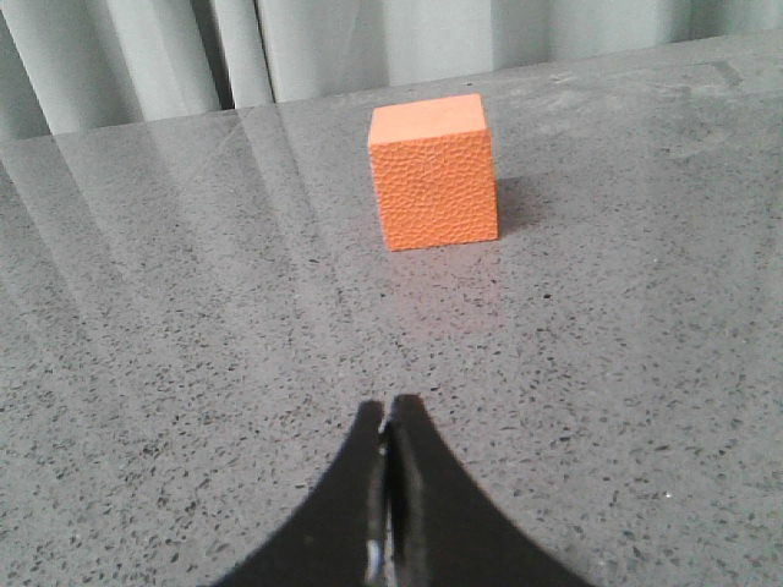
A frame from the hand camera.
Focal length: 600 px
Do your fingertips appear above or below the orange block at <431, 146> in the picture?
Below.

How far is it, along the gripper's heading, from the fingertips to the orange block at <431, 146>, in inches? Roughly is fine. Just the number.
8

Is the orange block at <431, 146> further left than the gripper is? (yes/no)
No.

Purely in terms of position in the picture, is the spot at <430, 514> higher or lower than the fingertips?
Lower.

